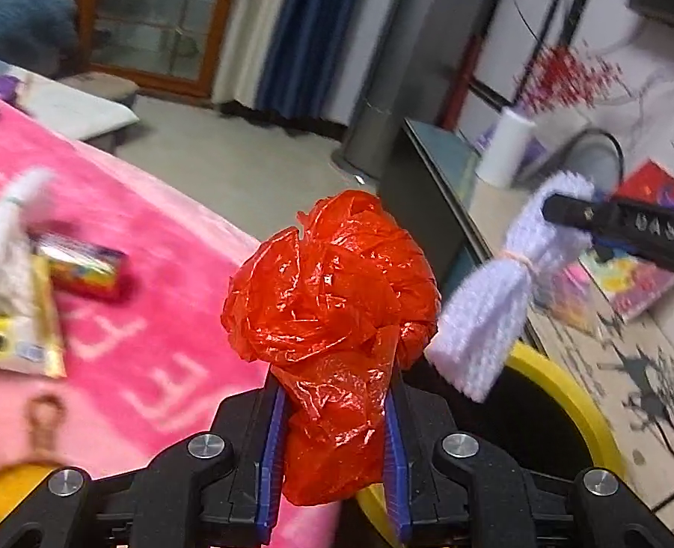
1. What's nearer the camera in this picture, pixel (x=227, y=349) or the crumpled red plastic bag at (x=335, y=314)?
crumpled red plastic bag at (x=335, y=314)
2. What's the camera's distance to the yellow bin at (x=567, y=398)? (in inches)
16.3
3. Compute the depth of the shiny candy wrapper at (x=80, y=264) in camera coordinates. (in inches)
10.0
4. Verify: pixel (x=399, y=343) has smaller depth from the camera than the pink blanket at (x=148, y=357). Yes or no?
Yes.
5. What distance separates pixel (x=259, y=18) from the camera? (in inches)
71.6
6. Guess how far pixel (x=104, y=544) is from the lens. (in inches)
2.4
